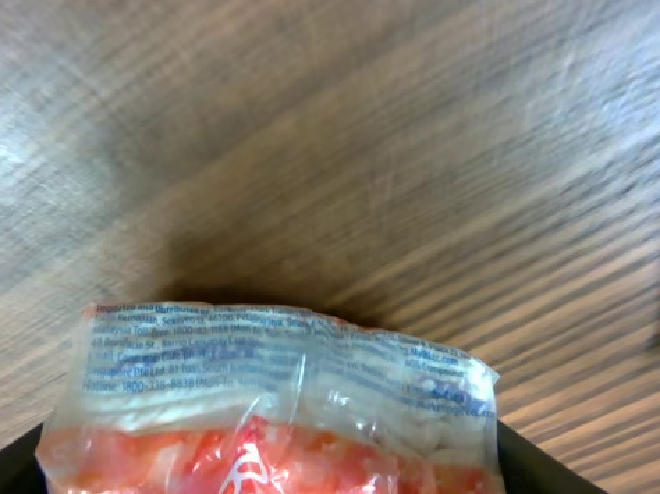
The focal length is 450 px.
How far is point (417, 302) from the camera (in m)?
0.094
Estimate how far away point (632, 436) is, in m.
0.121
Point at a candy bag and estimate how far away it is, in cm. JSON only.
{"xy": [231, 398], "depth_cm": 6.9}
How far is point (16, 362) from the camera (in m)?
0.099
